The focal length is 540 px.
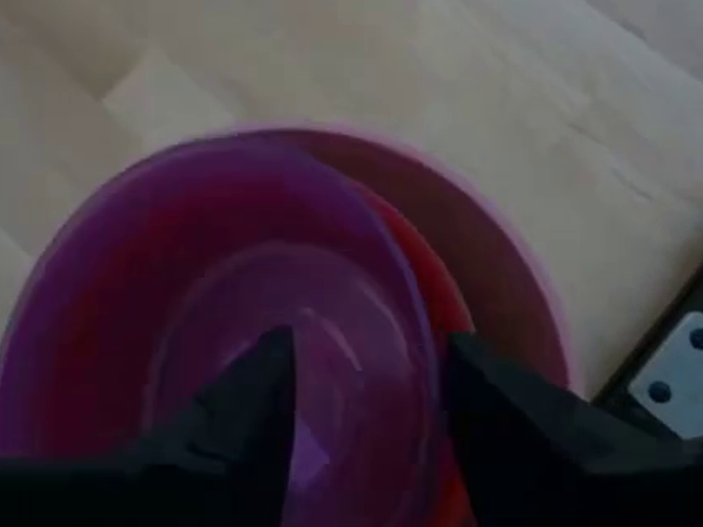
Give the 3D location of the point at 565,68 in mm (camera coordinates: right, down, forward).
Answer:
(114, -104, 296)

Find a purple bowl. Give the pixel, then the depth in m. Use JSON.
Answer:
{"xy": [196, 310], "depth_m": 0.134}

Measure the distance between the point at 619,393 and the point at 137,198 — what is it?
0.751ft

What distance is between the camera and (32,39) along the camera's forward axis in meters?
0.299

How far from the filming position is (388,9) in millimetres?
301

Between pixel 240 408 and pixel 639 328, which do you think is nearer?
pixel 240 408

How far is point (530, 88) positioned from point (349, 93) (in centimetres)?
9.6

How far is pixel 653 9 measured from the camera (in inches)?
11.87

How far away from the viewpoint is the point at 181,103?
0.292 m

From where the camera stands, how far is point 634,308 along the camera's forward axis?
10.83 inches

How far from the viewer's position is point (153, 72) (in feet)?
0.968

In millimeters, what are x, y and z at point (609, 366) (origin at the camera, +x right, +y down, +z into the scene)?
(124, 50, 270)

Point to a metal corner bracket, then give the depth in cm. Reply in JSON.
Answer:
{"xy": [693, 366], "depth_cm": 24.9}

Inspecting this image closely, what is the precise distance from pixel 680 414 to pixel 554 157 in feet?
0.439

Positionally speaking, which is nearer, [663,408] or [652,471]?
[652,471]

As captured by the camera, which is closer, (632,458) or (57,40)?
(632,458)

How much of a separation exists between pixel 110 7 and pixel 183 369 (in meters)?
0.260

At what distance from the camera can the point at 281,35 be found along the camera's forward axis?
0.299 metres

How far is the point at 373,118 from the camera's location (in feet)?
0.953
